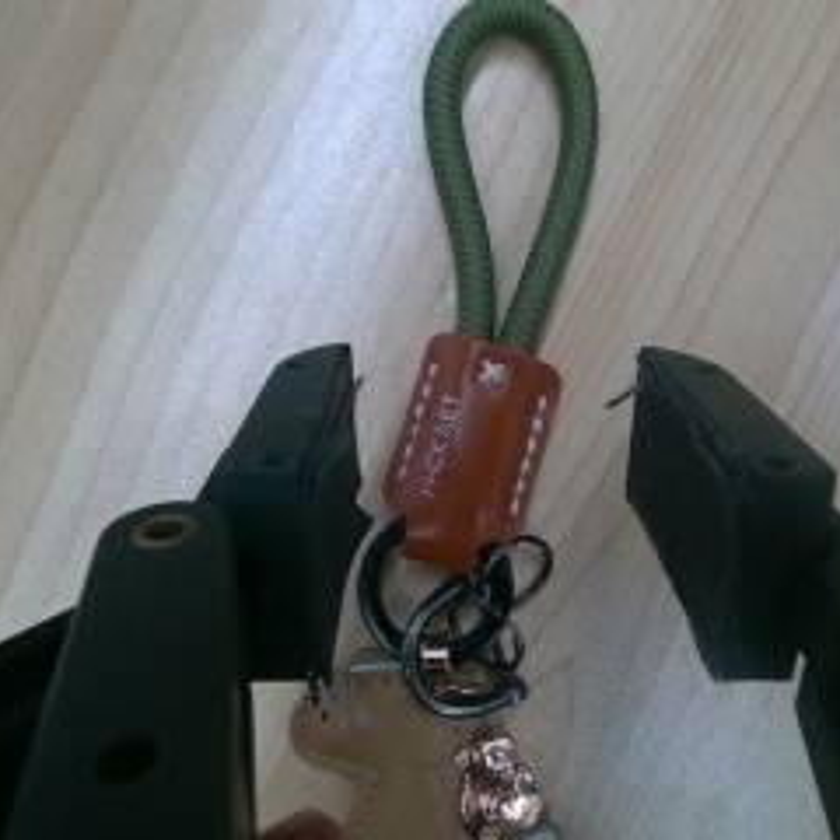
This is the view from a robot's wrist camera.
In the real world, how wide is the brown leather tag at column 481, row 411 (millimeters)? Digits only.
24
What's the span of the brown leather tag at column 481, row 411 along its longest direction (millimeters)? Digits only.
39
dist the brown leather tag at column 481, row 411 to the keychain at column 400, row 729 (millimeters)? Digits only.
59
